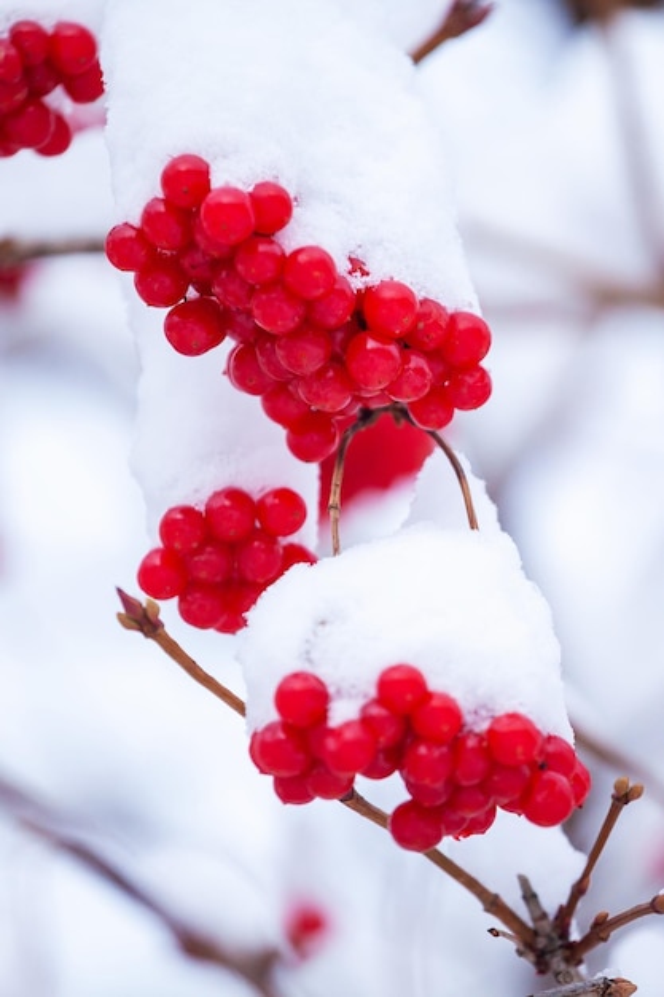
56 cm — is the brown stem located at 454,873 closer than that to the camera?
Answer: Yes.
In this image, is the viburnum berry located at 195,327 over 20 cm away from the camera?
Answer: Yes.
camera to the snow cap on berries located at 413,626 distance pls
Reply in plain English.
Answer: From the viewpoint of this photo, the snow cap on berries located at 413,626 is 25.2 cm away.
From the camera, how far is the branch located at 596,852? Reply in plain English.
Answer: From the look of it, the branch located at 596,852 is 28.8 cm from the camera.
